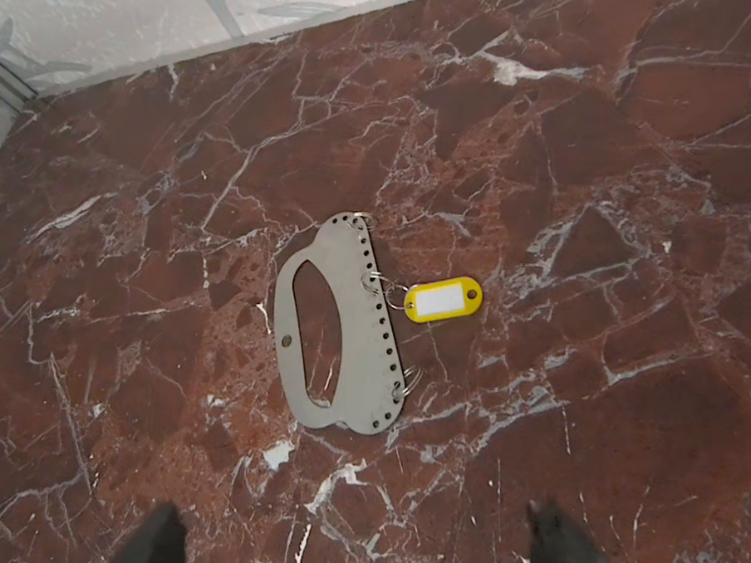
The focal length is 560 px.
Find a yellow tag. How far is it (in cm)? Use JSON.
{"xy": [444, 299], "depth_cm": 34.3}
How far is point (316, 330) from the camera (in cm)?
38.1
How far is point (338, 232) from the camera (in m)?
0.41
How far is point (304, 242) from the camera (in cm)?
42.4
